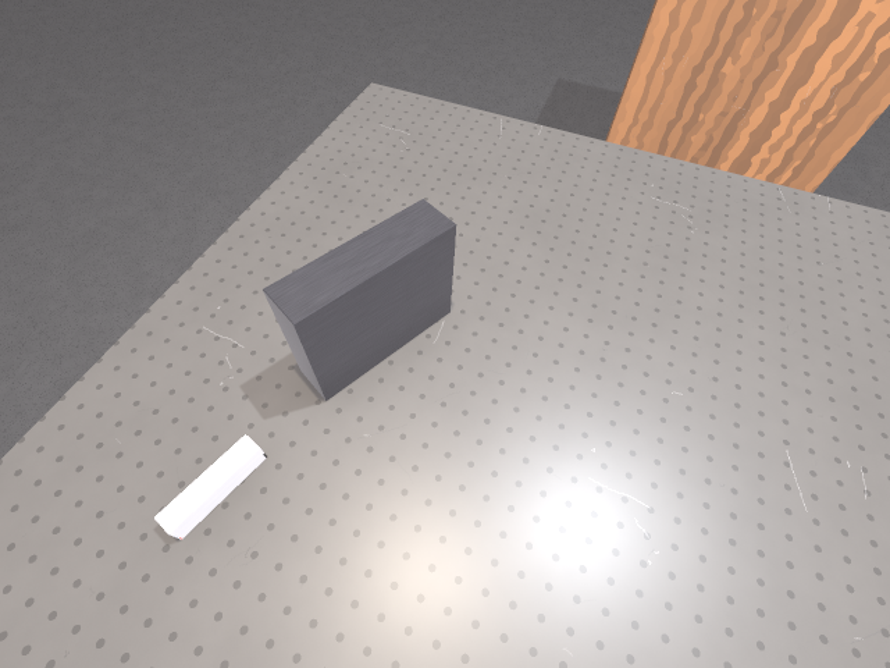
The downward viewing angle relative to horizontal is 56°.
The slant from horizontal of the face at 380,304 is 90°.
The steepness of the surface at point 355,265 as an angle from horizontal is 0°.
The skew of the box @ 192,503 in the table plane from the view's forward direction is 35°.
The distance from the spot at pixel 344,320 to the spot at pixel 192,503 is 7 inches.
